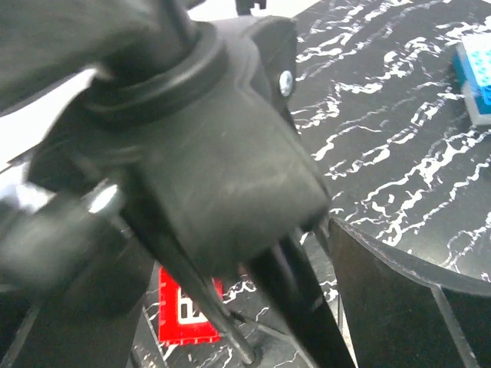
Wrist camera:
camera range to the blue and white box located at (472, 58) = 0.395 m
